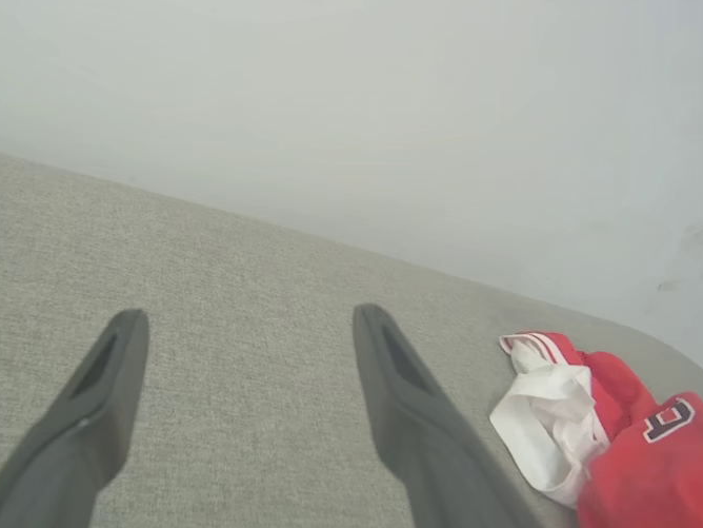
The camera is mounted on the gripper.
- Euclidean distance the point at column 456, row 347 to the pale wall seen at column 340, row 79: 32.7 centimeters
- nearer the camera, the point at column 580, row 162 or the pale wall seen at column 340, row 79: the pale wall seen at column 340, row 79
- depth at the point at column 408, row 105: 60.4 centimeters
